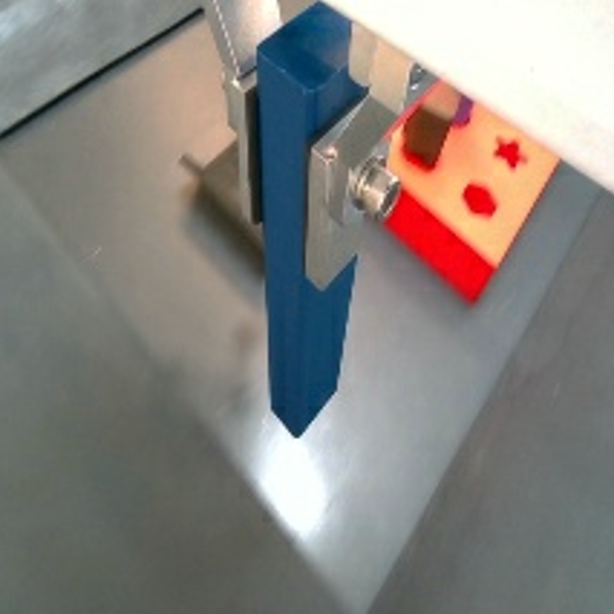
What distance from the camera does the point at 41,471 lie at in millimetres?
235

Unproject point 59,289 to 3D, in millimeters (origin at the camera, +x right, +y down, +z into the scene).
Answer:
(-203, -11, 355)

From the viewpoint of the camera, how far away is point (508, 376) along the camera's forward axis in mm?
416

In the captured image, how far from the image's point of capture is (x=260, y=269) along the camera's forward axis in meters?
0.441

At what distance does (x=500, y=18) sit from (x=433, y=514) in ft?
1.098

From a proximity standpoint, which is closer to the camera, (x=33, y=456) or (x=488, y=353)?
(x=33, y=456)

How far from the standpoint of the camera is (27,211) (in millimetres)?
406

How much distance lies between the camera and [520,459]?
34.6 centimetres

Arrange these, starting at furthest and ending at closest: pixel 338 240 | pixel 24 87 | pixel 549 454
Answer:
pixel 24 87 → pixel 549 454 → pixel 338 240

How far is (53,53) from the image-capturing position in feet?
1.600

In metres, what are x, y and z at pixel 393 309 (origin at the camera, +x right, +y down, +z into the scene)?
(0.083, 0.002, 0.443)

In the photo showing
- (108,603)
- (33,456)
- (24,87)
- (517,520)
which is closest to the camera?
(108,603)

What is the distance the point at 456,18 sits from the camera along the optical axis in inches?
2.55

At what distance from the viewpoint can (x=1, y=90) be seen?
45.9 centimetres

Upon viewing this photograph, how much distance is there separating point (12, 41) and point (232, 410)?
1.279 ft

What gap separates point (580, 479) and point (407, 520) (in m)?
0.122

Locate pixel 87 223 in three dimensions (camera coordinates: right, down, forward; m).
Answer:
(-0.219, -0.063, 0.435)

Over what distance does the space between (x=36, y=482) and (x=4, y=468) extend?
0.65 inches

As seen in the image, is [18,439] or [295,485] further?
[295,485]

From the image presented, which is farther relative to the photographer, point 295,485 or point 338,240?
point 295,485

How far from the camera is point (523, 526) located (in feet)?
1.010

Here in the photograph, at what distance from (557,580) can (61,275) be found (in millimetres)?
398

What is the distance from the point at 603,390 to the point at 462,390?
0.106m
